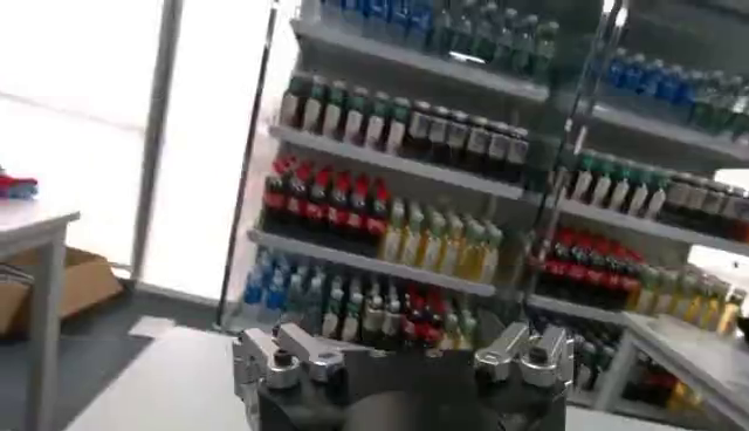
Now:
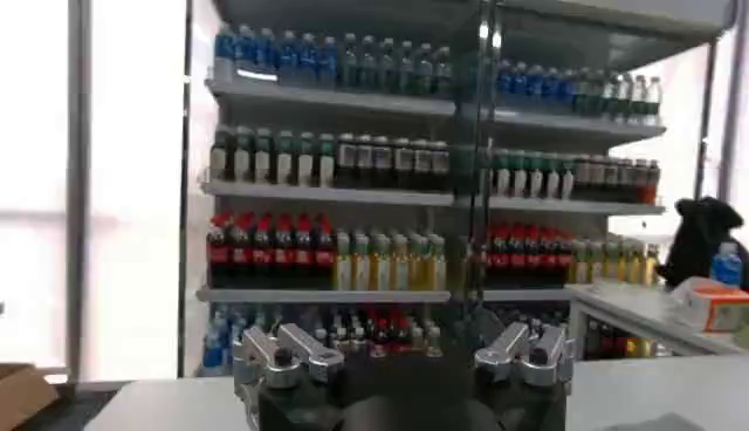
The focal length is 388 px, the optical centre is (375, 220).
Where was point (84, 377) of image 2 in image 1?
[143, 278]
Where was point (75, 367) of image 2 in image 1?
[137, 266]
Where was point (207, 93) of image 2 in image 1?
[290, 33]
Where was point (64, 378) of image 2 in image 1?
[128, 275]
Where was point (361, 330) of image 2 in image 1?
[396, 304]
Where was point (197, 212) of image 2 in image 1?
[261, 151]
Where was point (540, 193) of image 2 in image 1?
[620, 206]
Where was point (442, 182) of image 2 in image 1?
[515, 173]
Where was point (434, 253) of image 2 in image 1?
[488, 245]
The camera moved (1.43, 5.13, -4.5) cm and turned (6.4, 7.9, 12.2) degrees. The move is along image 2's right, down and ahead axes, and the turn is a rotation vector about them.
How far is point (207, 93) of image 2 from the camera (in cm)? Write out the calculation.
Same point in image 1: (290, 33)
Lens distortion: small
Without the rotation = (290, 33) rotated by (-6.4, -7.9, -12.2) degrees = (203, 104)
Parallax in y = 104 − 93 = 11 px
Pixels from centre = 104 − 220 = -116 px
Depth = (focal length × move down − pixels from centre × move ahead) / parallax = (388 × 5.13 − (-116) × (-4.5)) / 11 = (1990.44 − 522) / 11 = 1468.44 / 11 = 133.5 cm
